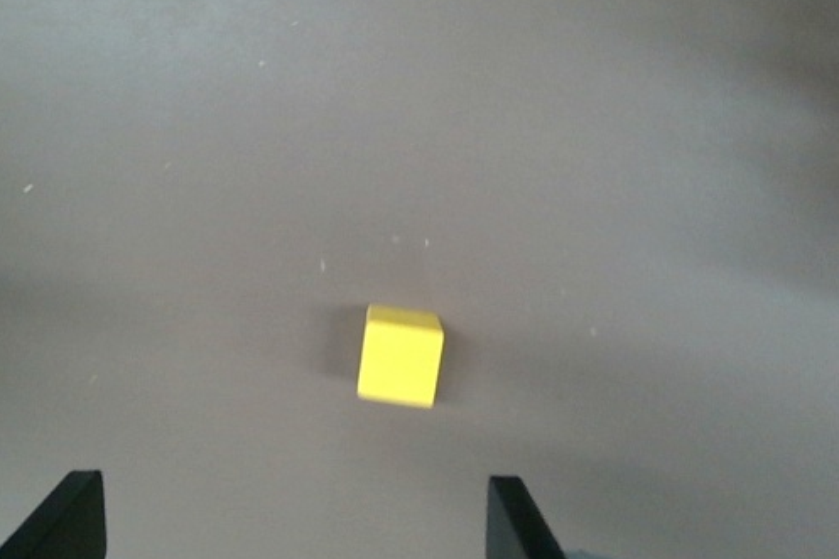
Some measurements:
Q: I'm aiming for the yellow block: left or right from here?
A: right
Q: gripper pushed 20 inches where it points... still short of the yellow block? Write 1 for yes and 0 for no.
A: 0
